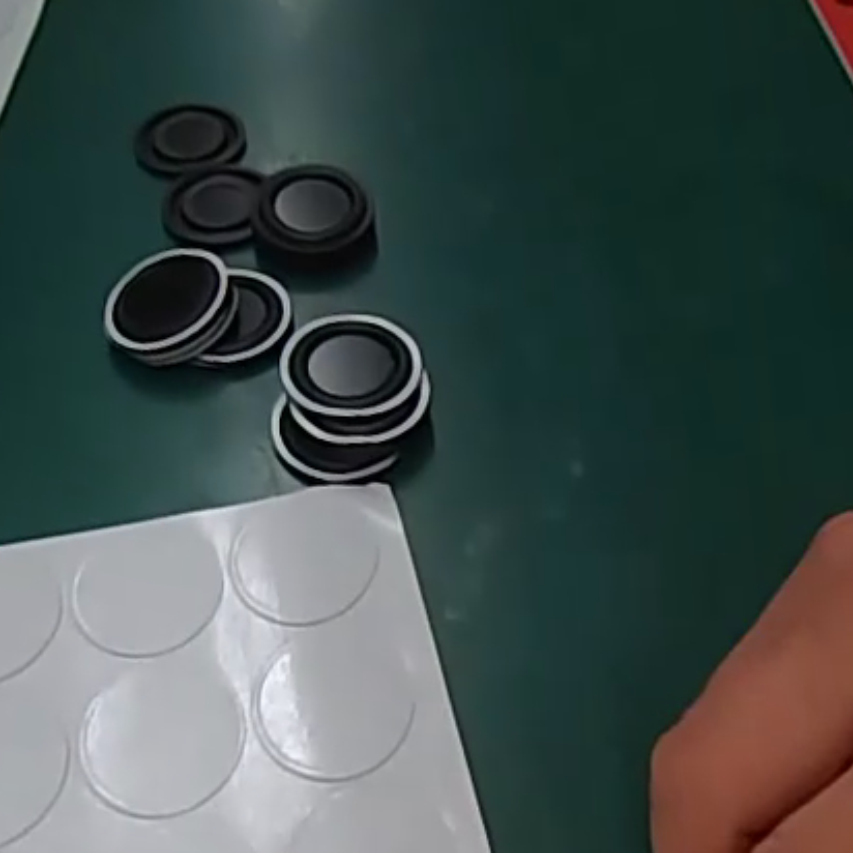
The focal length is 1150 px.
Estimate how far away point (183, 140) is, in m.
0.413
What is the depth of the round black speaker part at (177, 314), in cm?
34.8
